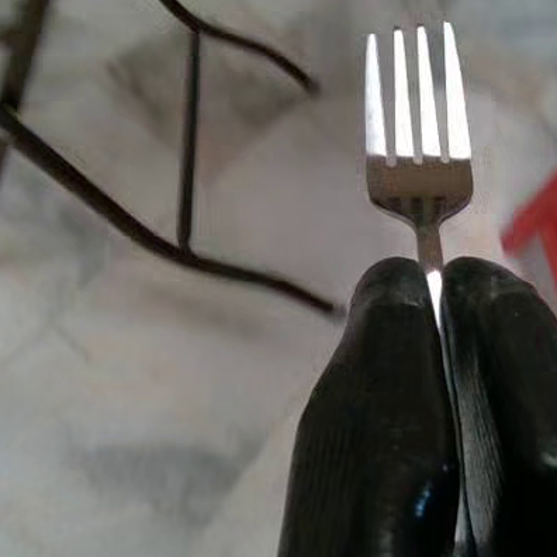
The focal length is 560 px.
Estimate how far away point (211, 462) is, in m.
0.675
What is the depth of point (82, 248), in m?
0.820
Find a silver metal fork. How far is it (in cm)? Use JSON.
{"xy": [419, 184], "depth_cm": 11.9}
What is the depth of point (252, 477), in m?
0.672
